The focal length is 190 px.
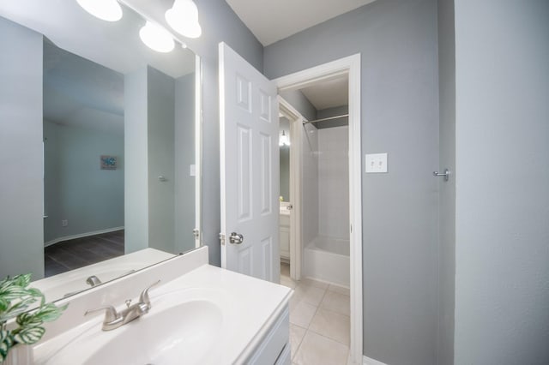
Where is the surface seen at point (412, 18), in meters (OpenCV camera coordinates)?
(0.83, -0.99, 1.13)

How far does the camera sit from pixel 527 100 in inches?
27.0

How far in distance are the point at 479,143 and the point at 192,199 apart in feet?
4.39

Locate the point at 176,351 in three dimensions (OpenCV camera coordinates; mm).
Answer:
(-341, 588, 648)

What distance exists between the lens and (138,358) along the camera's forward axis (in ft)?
1.93

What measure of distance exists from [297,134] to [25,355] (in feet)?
7.51

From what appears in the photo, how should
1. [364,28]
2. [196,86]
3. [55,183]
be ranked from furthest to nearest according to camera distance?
[364,28], [196,86], [55,183]

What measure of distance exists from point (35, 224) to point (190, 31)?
973mm

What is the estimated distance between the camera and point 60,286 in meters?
0.60

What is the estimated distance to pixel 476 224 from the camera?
0.75 metres

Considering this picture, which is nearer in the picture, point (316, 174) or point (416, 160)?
point (416, 160)

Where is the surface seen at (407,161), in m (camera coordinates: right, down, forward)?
(0.82, -0.13, 1.16)

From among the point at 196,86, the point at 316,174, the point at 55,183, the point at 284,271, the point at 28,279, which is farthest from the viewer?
the point at 316,174

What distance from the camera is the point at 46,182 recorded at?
59 cm

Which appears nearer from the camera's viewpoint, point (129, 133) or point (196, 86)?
point (129, 133)

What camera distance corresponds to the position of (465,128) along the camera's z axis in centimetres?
76

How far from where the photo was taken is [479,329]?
0.74 meters

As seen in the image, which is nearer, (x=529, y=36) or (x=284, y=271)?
(x=529, y=36)

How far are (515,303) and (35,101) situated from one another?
1773 mm

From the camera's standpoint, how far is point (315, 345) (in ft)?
4.62

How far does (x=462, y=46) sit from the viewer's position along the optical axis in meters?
0.76

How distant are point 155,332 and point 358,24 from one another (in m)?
1.98

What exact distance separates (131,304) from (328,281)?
6.90 ft
